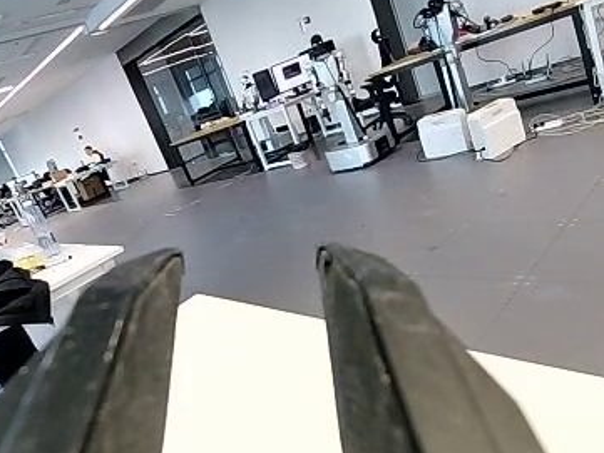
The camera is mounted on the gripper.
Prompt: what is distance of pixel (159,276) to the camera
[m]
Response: About 0.080 m

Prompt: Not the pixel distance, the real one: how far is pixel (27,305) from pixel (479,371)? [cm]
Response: About 123.5 cm

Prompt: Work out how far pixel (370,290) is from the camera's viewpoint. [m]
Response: About 0.077 m

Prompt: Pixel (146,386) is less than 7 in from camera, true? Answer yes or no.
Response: Yes

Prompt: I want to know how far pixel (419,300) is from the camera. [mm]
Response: About 77 mm

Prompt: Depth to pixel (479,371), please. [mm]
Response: About 69 mm

